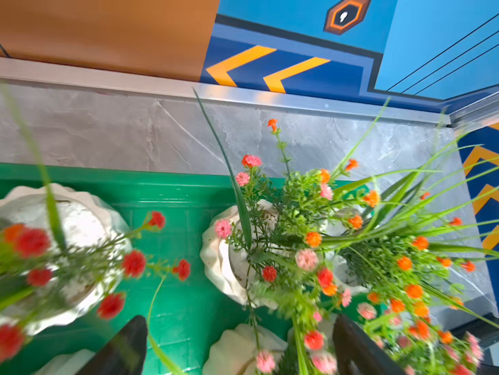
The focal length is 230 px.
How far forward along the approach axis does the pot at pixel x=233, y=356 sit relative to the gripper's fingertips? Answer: 5.8 cm
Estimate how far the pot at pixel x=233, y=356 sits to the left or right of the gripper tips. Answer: 0.8 cm to the left
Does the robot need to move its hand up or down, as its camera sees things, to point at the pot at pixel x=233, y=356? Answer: down
